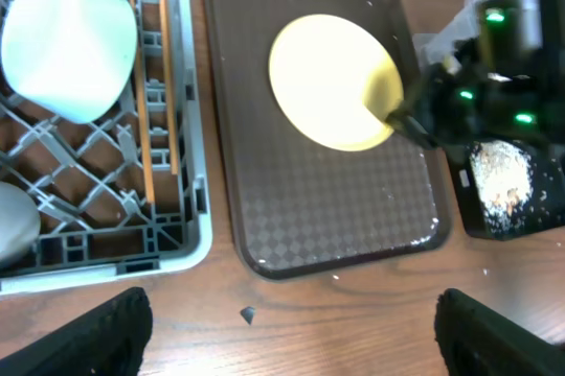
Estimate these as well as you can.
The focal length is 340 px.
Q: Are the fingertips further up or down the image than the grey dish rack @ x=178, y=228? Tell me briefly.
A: In the image, the fingertips appear further down.
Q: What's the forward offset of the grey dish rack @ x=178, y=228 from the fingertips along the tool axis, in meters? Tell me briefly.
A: It's 0.216 m.
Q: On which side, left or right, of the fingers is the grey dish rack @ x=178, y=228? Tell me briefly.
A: Going by the photo, left.
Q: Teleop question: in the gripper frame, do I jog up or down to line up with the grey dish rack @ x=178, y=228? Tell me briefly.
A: Go down.
